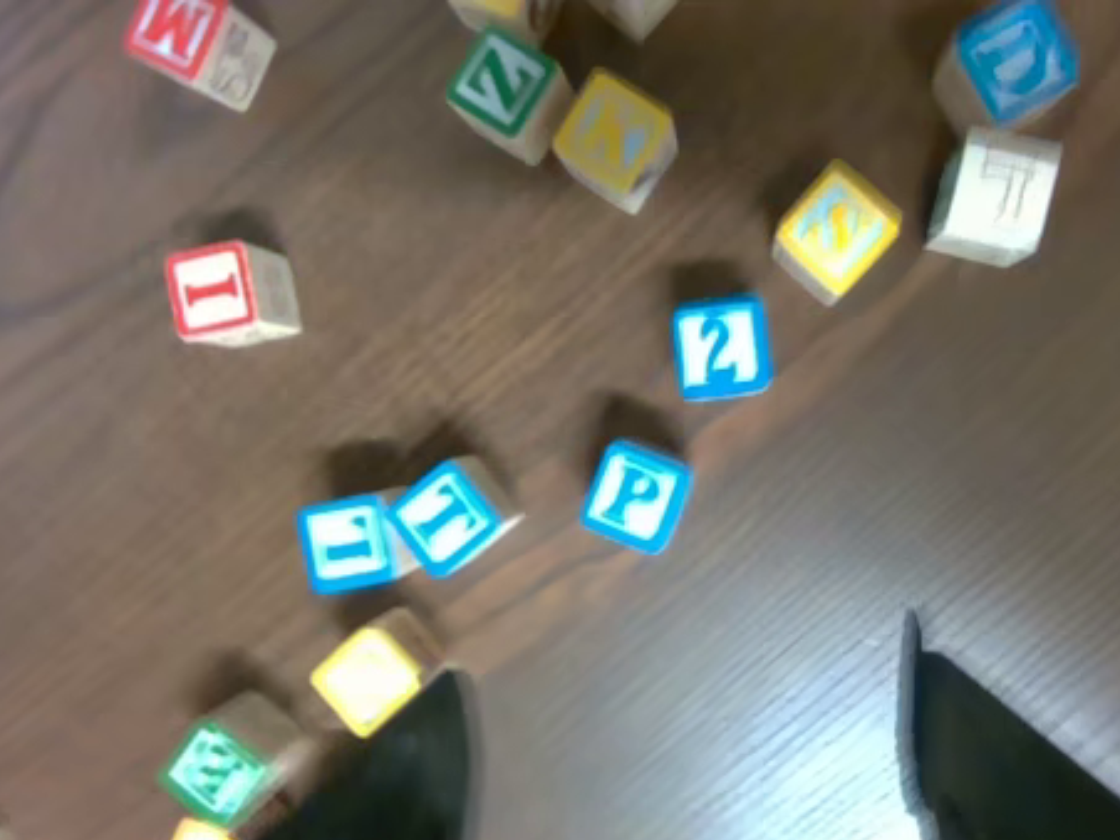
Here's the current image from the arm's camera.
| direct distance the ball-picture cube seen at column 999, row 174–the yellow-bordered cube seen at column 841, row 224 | 2 inches |
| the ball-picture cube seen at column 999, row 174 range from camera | 10 inches |
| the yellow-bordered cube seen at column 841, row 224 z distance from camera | 10 inches |
